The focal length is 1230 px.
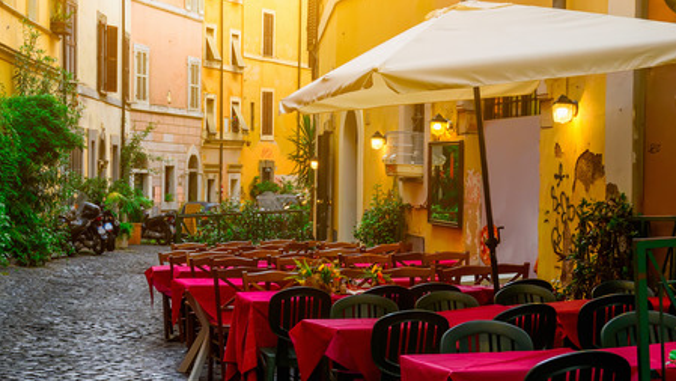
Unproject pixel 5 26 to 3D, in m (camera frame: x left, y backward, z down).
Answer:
(5.33, -19.98, -2.63)

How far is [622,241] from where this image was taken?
928 cm

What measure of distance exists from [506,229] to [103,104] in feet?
59.4

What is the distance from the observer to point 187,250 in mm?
11781

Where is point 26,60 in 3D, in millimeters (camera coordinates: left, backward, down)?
(5303, -21206, -2203)

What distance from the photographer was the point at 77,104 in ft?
76.9

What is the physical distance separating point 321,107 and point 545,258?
336cm

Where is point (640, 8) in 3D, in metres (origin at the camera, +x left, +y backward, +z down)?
(-2.34, -9.45, -1.41)

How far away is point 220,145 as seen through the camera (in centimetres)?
4053

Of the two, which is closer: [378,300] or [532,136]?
[378,300]

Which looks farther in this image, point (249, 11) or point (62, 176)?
point (249, 11)

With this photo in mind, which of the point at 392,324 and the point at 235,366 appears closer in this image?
the point at 392,324

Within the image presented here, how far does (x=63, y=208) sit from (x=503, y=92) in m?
13.4

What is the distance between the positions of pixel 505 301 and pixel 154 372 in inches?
124

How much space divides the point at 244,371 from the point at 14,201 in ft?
42.4

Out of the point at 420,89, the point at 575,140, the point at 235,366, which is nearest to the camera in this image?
the point at 420,89

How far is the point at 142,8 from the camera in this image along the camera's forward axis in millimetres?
33421

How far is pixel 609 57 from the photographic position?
6688 millimetres

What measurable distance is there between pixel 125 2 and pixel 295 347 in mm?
25933

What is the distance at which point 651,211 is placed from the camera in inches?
376

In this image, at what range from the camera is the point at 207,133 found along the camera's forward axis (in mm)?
40021

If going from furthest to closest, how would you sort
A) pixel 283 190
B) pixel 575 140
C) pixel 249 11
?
pixel 249 11
pixel 283 190
pixel 575 140

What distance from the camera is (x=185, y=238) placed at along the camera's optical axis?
2670cm
